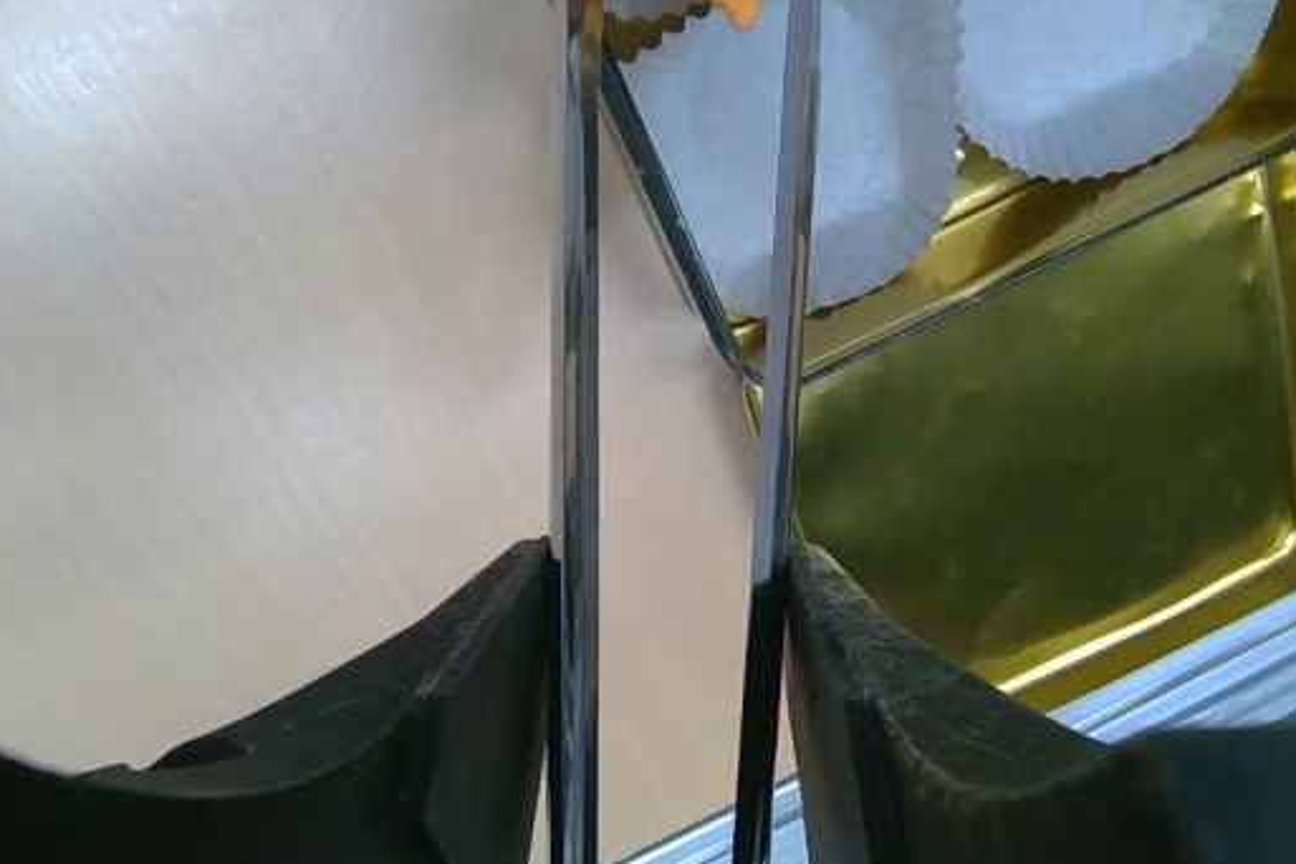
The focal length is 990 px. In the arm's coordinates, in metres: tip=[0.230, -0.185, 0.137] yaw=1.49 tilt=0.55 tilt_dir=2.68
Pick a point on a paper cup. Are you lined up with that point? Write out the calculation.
Paper cup: pixel (706, 89)
Where the gripper would land: (583, 343)
Offset right in the image ~ 0.029 m
Offset up in the image ~ 0.064 m
Image right, in the arm's axes = (cos(yaw), sin(yaw)) = (cos(1.49), sin(1.49)) = (0.081, 0.997)
Image up, in the arm's axes = (-sin(yaw), cos(yaw)) = (-0.997, 0.081)
Move = offset right * image right + offset up * image up = 0.029 * (0.081, 0.997) + 0.064 * (-0.997, 0.081) = (-0.061, 0.034) m
Goal = tip + move = (0.230, -0.185) + (-0.061, 0.034) = (0.169, -0.151) m
Distance to move = sqrt((-0.061)**2 + 0.034**2) = 0.070 m
Lined up (within 0.02 m)? 0.070 >= 0.02, so no
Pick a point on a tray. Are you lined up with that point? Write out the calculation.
Tray: pixel (1074, 476)
Where the gripper would land: (583, 343)
Offset right in the image ~ 0.156 m
Offset up in the image ~ -0.057 m
Image right, in the arm's axes = (cos(yaw), sin(yaw)) = (cos(1.49), sin(1.49)) = (0.081, 0.997)
Image up, in the arm's axes = (-sin(yaw), cos(yaw)) = (-0.997, 0.081)
Move = offset right * image right + offset up * image up = 0.156 * (0.081, 0.997) + (-0.057) * (-0.997, 0.081) = (0.069, 0.151) m
Goal = tip + move = (0.230, -0.185) + (0.069, 0.151) = (0.299, -0.034) m
Distance to move = sqrt(0.069**2 + 0.151**2) = 0.166 m
Lined up (within 0.02 m)? 0.166 >= 0.02, so no
